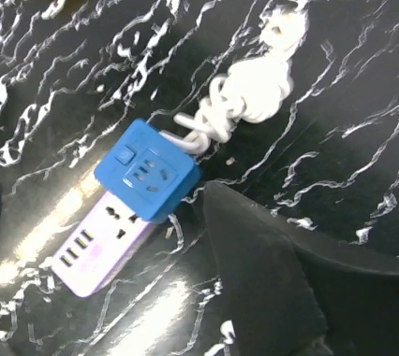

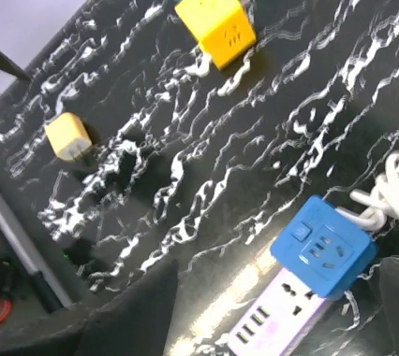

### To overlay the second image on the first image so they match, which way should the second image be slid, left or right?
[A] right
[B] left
[B]

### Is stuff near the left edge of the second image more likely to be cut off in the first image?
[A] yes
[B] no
[A]

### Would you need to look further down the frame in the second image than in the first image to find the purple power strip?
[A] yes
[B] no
[A]

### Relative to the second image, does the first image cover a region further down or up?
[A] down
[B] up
[A]

